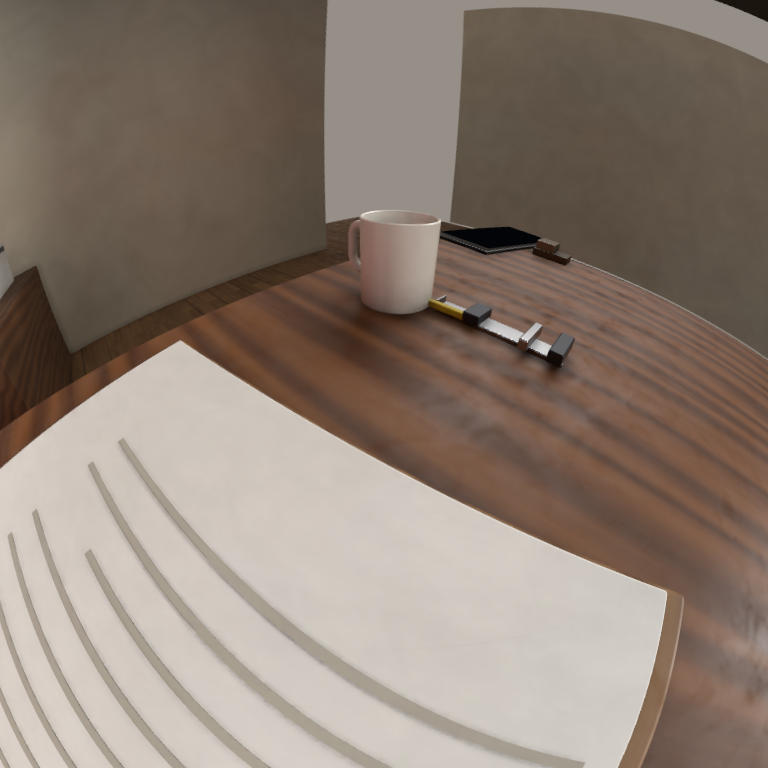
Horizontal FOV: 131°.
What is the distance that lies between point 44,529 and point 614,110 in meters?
4.658

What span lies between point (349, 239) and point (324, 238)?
3000mm

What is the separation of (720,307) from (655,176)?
5.425ft

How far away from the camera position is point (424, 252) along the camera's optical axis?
31.7 cm

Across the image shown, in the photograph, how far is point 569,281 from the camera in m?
0.499

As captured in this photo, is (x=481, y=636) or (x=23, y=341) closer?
(x=481, y=636)

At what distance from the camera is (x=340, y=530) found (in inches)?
5.67

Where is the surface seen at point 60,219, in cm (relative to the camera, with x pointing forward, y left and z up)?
(122.7, 203.4, 103.4)

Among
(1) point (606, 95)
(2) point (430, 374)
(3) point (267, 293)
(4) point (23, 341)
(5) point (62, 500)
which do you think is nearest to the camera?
(5) point (62, 500)

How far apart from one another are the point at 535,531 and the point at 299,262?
9.853ft

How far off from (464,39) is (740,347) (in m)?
5.065

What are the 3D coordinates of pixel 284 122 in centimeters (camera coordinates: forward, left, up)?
(209.1, 81.4, 214.0)

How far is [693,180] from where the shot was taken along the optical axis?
2.019 meters

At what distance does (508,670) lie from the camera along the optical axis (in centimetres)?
9.2

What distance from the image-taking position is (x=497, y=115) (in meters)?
3.155

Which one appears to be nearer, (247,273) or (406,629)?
(406,629)

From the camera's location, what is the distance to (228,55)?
1.413 metres

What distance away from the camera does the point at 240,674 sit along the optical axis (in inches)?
3.41

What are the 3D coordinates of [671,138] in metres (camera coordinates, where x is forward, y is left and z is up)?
(1.944, -3.072, 2.623)

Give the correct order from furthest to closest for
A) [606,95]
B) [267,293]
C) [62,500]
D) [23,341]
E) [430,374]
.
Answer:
[606,95] > [23,341] > [267,293] > [430,374] > [62,500]

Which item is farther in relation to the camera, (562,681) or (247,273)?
(247,273)

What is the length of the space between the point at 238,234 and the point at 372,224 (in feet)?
8.494

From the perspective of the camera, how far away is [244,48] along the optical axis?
4.755ft
